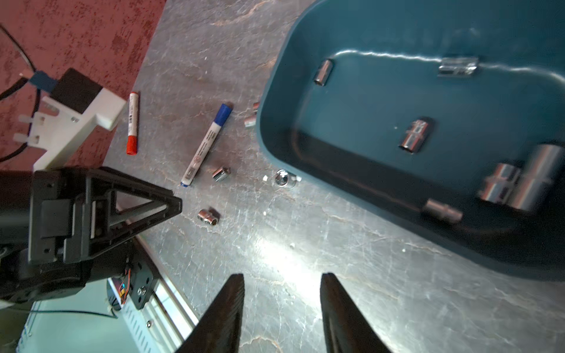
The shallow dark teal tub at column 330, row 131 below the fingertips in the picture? No.
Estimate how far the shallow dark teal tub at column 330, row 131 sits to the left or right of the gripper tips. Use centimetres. Right 5.9 cm.
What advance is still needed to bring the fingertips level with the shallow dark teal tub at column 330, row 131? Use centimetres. Around 16.7 cm.
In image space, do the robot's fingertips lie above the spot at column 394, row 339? Yes.
